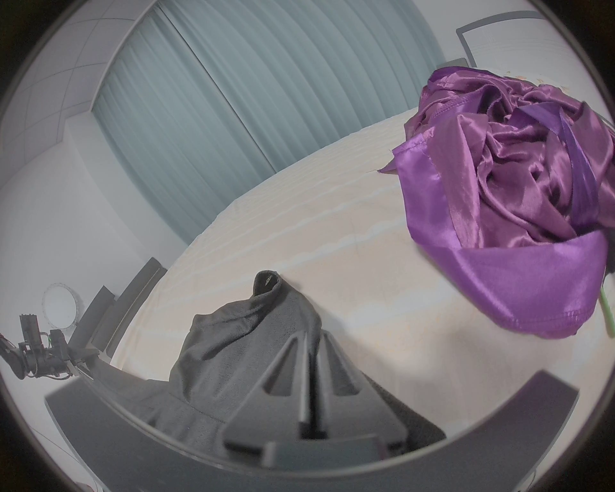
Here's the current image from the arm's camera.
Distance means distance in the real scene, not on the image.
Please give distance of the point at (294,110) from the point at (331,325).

approximately 55.1 inches

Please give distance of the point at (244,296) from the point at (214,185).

approximately 64.3 inches

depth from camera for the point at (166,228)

approximately 68.2 inches

